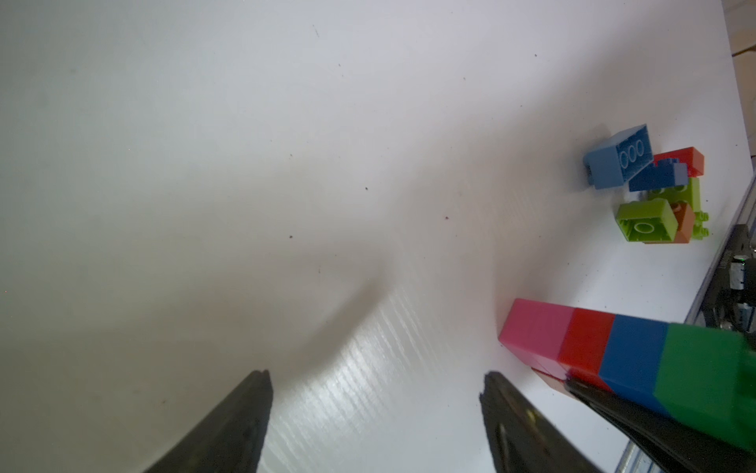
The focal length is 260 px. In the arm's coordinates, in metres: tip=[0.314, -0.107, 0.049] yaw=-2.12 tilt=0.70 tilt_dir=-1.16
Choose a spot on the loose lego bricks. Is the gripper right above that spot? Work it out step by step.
Loose lego bricks: at (654, 183)
Where the gripper would land: (343, 352)
Error right in the picture ≈ 0.295 m
Error up in the picture ≈ 0.108 m
Picture right, in the arm's axes = (cos(yaw), sin(yaw)) = (cos(-2.12), sin(-2.12)) = (-0.522, -0.853)
Picture up, in the arm's axes = (-sin(yaw), cos(yaw)) = (0.853, -0.522)
Move = error right × picture right + error up × picture up = 0.295 × (-0.522, -0.853) + 0.108 × (0.853, -0.522) = (-0.062, -0.308) m
New position = tip + move = (0.314, -0.107) + (-0.062, -0.308) = (0.252, -0.415) m
Length of the move = √((-0.062)² + (-0.308)²) = 0.314 m
Lined up (within 0.02 m)? 0.314 ≥ 0.02, so no
